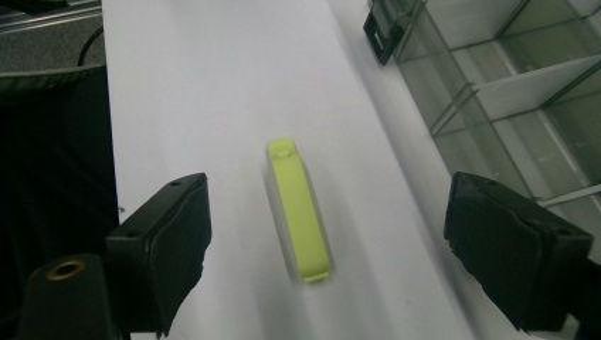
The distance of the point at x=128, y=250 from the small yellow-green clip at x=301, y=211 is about 3.3 inches.
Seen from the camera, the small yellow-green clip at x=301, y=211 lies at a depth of 5.4 inches.
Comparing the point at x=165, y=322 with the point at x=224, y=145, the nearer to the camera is the point at x=165, y=322.
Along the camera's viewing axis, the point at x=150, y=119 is 6.3 inches out.
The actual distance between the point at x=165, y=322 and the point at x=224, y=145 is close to 3.9 inches.
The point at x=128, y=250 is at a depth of 2.4 inches.
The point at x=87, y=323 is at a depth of 1.9 inches.
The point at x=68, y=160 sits 9.8 inches from the camera.
